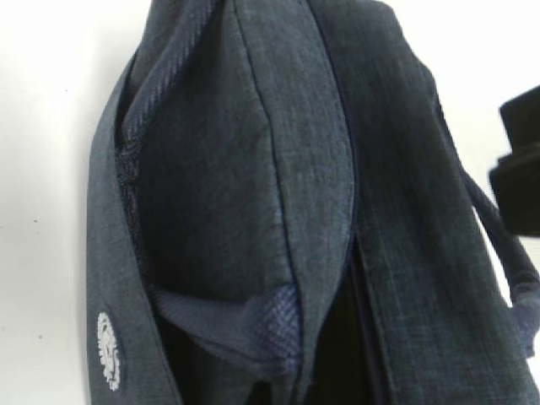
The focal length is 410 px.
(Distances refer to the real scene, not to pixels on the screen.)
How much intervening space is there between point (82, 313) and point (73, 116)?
144mm

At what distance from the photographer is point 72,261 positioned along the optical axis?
284 millimetres

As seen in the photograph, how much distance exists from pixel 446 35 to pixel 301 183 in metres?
0.42

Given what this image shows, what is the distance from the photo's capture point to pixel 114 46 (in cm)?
34.1

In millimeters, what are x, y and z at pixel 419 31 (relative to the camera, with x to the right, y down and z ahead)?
(161, -169, 449)

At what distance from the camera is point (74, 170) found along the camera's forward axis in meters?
0.30

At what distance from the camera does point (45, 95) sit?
1.026ft

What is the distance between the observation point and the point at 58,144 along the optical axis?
1.001ft

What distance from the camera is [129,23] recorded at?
0.35 meters

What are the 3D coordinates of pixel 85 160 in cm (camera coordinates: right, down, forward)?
(-13.5, -2.1, 30.6)

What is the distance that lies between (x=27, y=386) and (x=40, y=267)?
0.235 feet

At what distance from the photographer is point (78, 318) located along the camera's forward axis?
0.27 m

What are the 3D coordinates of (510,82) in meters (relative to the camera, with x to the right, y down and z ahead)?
(0.272, -0.121, 0.473)

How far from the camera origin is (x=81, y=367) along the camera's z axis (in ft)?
0.87

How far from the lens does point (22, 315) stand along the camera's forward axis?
266 mm

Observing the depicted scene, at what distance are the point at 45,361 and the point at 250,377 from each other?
7.89 inches

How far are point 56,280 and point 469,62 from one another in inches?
17.81

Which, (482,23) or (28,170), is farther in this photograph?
(482,23)

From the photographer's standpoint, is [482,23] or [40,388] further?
[482,23]

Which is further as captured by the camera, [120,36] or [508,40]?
[508,40]

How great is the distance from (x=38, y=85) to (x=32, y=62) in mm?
20
